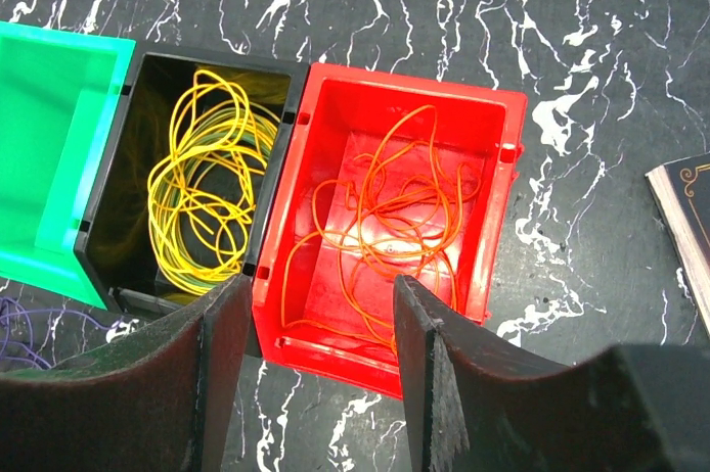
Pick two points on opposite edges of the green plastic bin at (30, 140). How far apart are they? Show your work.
Physical size ≈ 18.2 cm
Edge pixels: (14, 279), (49, 29)
Apparent size = √((49 - 14)² + (279 - 29)²) = 252 px
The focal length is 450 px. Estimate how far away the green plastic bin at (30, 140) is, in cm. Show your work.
Distance from the camera = focal length · physical size / apparent size = 450 · 18.2 / 252 = 32.5 cm
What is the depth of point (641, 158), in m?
0.284
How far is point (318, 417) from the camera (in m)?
0.303
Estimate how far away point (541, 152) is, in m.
0.297
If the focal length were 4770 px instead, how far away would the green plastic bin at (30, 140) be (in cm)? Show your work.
Distance from the camera = focal length · physical size / apparent size = 4770 · 18.2 / 252 = 344.5 cm
